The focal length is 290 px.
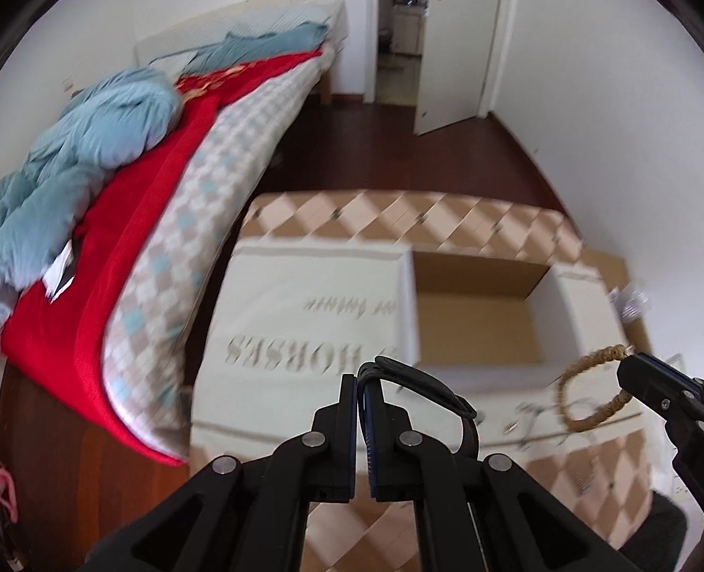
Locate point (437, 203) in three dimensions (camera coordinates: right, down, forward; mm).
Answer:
(132, -130, 420)

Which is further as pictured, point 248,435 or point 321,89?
point 321,89

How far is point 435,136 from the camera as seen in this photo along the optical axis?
150.3 centimetres

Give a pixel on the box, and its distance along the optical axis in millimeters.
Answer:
(477, 316), 306 millimeters

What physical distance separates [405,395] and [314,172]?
1.192 m

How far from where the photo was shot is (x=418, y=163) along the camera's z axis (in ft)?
4.277

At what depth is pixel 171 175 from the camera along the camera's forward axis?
1.368ft

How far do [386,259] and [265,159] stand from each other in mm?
421

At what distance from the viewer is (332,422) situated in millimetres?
87

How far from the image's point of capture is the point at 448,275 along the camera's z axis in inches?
11.71

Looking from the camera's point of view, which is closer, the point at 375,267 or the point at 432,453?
the point at 432,453

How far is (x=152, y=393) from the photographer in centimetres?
27.0

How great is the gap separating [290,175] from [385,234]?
1024 mm

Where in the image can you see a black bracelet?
(426, 391)

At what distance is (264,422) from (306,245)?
224mm

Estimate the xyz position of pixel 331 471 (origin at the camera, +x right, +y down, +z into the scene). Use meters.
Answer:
(-0.006, 0.052, 0.068)

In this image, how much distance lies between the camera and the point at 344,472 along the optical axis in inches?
2.67

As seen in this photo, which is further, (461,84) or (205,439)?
(461,84)

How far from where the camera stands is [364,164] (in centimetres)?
128.3
